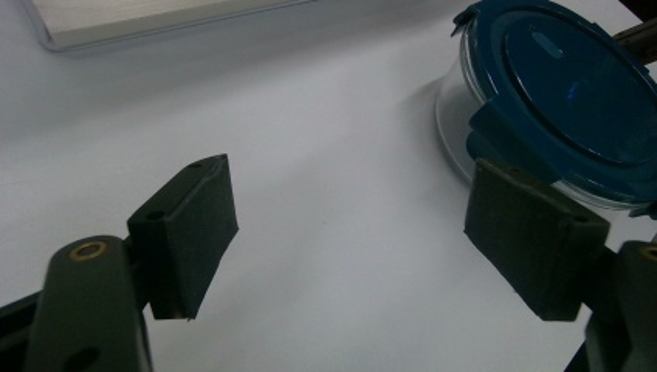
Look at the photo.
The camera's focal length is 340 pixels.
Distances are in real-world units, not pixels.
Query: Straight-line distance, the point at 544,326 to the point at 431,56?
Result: About 21.0 centimetres.
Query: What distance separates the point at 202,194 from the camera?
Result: About 8.5 centimetres.
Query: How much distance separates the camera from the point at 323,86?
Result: About 22.6 centimetres.
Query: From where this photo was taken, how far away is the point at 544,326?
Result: About 19.7 centimetres.
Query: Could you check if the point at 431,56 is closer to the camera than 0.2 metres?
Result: Nope.
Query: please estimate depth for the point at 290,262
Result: About 16.8 centimetres.
